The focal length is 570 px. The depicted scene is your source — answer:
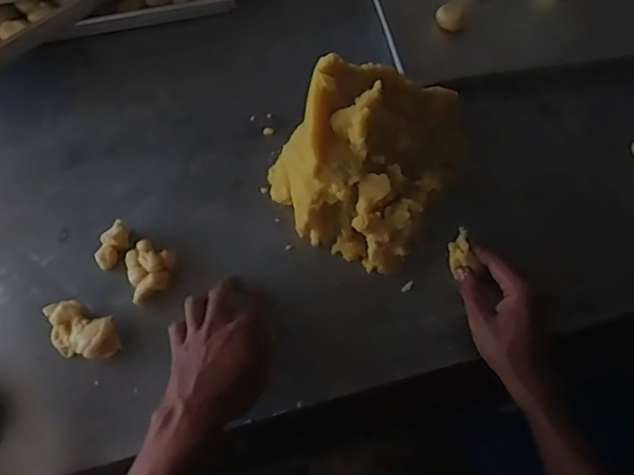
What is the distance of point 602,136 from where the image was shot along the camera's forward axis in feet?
2.239

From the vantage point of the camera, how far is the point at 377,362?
1.882 feet

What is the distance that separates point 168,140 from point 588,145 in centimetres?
49.4

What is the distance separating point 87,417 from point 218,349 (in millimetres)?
156

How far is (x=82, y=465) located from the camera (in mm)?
512

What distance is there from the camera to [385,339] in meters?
0.582

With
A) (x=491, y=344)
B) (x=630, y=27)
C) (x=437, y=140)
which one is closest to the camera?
(x=491, y=344)

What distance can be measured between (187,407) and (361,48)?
0.493 meters

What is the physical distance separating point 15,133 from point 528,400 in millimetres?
618

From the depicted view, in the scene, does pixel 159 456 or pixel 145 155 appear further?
pixel 145 155

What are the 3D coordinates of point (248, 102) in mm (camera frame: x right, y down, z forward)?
(-84, -165, 702)

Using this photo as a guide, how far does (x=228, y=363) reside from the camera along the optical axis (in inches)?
19.14

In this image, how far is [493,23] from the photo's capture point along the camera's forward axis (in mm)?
771

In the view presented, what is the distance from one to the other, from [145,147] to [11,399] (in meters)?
0.306

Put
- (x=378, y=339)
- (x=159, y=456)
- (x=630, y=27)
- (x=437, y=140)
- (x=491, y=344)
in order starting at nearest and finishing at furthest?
1. (x=159, y=456)
2. (x=491, y=344)
3. (x=378, y=339)
4. (x=437, y=140)
5. (x=630, y=27)

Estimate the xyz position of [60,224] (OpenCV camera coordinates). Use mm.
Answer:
(-281, -15, 629)

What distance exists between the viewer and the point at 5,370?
21.44 inches

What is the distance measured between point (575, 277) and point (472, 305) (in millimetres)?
218

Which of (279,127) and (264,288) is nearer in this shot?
(264,288)

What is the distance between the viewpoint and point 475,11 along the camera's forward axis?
2.565ft

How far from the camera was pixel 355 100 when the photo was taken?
53.3cm

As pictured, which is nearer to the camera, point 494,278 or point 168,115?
point 494,278

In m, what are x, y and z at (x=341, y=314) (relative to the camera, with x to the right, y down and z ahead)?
(0.025, 0.080, 0.591)
